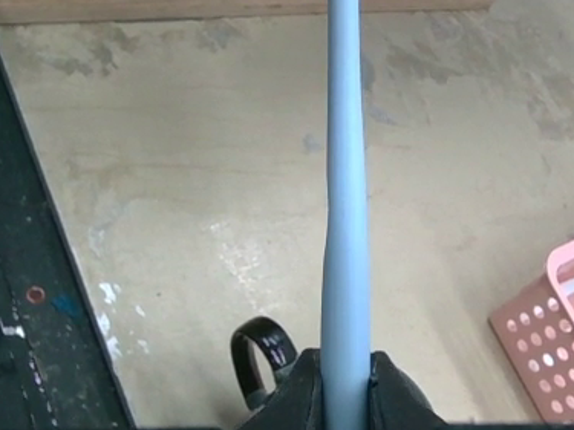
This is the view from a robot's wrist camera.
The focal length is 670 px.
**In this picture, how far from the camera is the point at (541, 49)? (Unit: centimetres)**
63.2 cm

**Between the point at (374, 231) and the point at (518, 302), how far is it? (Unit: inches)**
4.3 in

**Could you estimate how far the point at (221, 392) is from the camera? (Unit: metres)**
0.386 m

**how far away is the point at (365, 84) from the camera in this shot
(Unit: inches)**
20.9 in

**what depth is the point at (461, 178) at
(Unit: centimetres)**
51.9 cm

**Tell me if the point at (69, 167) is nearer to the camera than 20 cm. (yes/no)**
no

